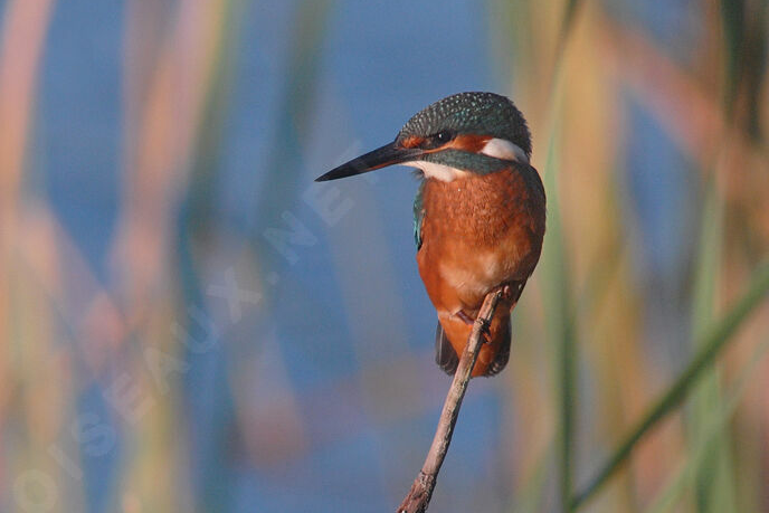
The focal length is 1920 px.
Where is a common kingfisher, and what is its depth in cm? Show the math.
Location: (470, 215)
Edge pixels: (457, 93), (485, 374)
Apparent size = sqrt((485 - 457)^2 + (374 - 93)^2) = 282 px
Actual size ≈ 10.3 cm
Distance from the camera = focal length * actual size / apparent size = 1920 * 10.3 / 282 = 70.1 cm
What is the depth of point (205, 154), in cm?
96.2
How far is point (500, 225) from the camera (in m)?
0.680
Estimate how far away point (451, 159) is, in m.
0.707
